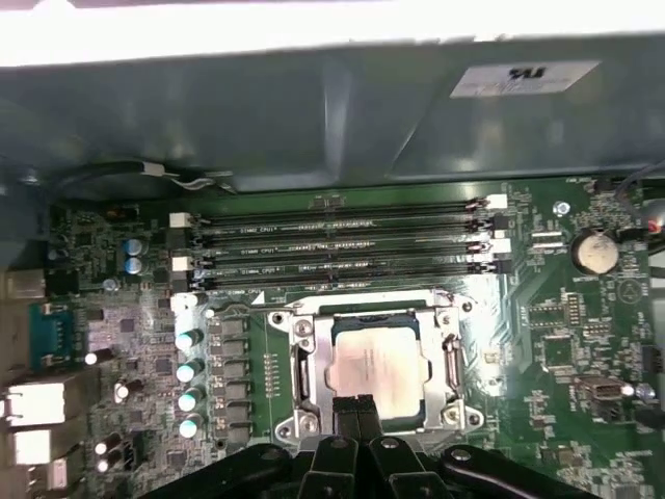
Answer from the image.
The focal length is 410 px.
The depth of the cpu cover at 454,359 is 19.9 centimetres.
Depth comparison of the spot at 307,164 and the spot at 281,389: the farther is the spot at 281,389.
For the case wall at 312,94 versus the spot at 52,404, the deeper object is the spot at 52,404.
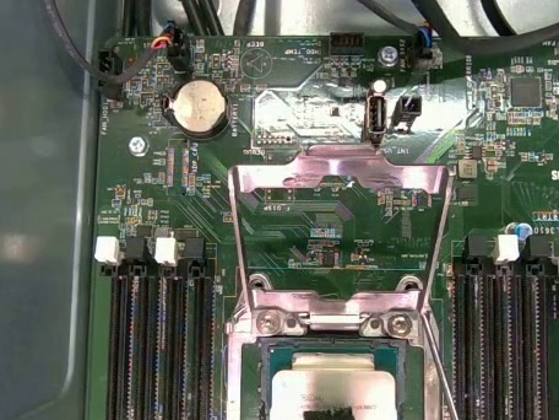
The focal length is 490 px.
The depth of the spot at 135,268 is 17.0 centimetres.
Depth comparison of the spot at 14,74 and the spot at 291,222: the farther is the spot at 291,222.
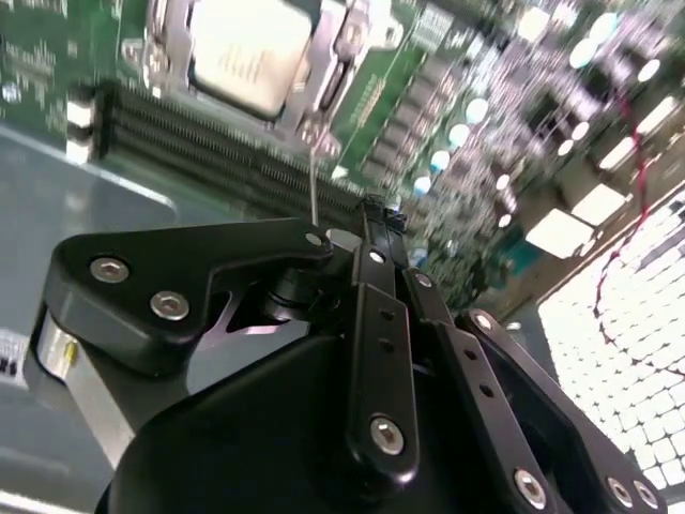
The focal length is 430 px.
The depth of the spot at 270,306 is 10.9 centimetres.
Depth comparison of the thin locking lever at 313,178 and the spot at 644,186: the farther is the thin locking lever at 313,178.
